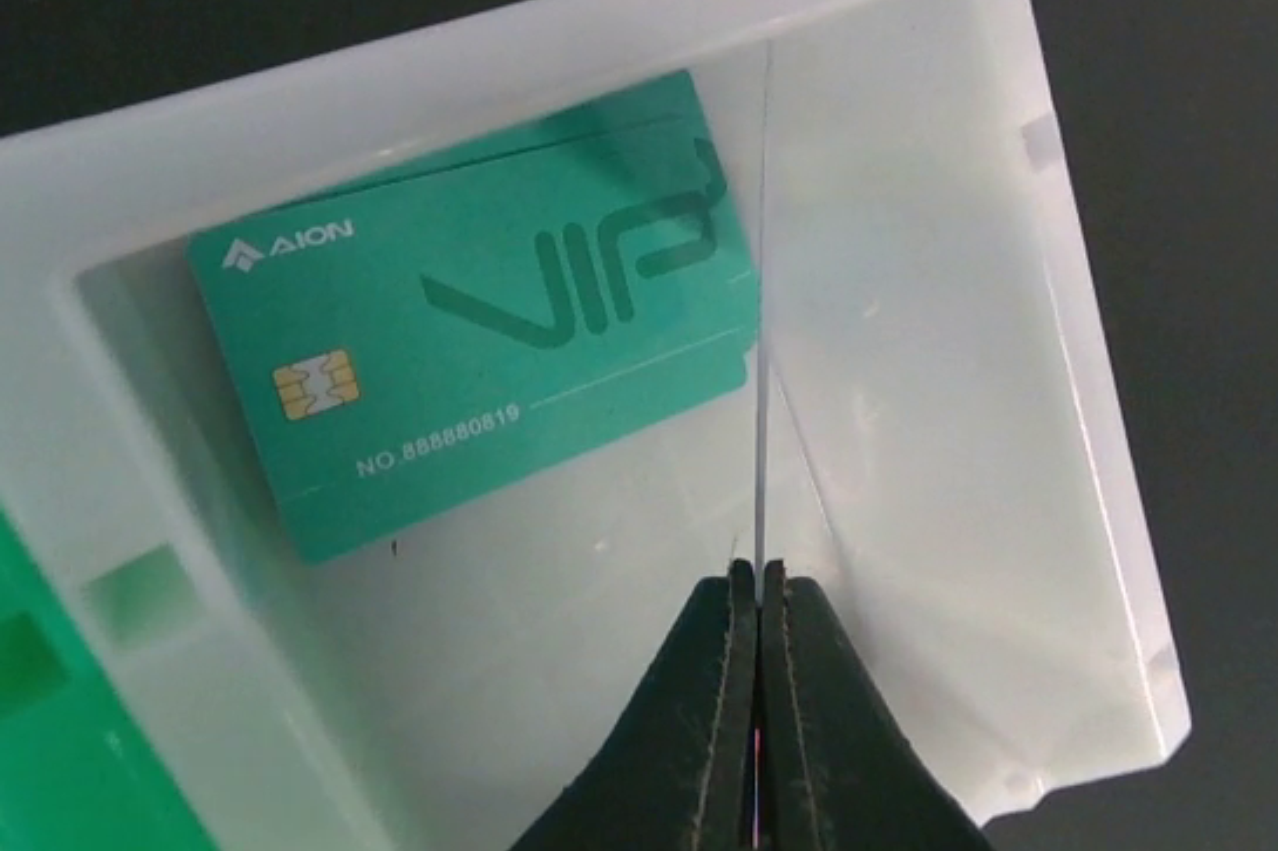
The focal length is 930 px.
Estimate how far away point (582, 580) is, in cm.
17.6
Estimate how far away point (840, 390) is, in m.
0.18
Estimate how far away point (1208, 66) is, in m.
0.28
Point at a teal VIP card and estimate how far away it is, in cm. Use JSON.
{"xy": [446, 327], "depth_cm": 15.2}
